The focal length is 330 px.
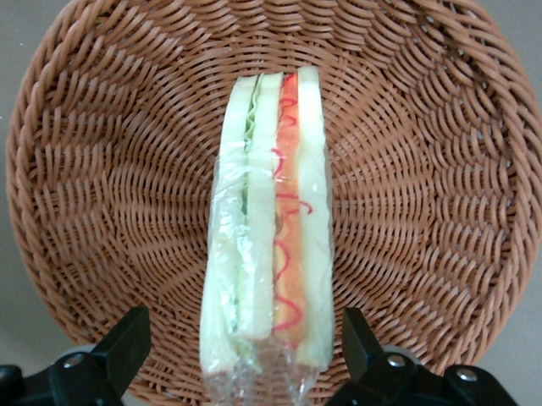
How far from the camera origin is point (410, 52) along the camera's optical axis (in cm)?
17.6

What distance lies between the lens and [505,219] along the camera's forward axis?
17.4cm

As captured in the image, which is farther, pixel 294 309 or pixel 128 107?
pixel 128 107

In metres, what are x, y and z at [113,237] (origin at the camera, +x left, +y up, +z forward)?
(0.114, -0.021, 0.233)

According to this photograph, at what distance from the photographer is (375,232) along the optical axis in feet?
0.717

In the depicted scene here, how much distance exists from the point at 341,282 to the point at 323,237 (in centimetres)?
10.5

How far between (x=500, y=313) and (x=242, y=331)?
6.02 inches

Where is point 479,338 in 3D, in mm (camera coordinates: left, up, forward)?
(-119, -76, 187)

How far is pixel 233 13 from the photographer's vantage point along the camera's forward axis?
183 millimetres

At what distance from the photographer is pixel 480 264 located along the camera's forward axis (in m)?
0.189

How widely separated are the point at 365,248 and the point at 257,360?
130 millimetres

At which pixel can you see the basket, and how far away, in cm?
(423, 169), 21.1 cm

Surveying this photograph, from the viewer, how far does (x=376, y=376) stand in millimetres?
97

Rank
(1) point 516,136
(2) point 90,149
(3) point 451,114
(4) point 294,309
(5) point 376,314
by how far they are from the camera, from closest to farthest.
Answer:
(4) point 294,309 → (1) point 516,136 → (3) point 451,114 → (2) point 90,149 → (5) point 376,314

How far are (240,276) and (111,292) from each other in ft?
0.484

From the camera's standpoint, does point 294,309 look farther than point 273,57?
No

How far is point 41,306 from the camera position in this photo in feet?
0.871

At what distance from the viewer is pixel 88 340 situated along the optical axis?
210mm

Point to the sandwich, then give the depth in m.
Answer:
(267, 229), 0.134 m
